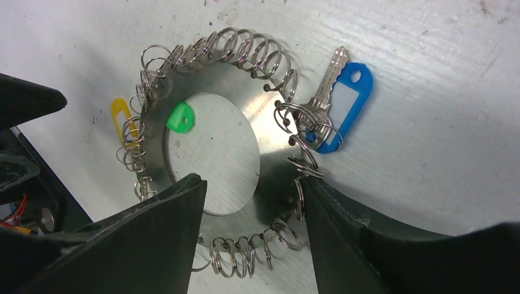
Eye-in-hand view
Tell me the name of whichever is farther from the gripper's fingertips, the silver key or the green tag at column 181, row 117. the green tag
Which lateral side of the blue tag at column 351, row 92, as seen in the photo, are the fingertips on? left
The green tag at column 181, row 117 is staying where it is; to get the blue tag at column 351, row 92 there, must it go farther from the camera or closer to it? farther
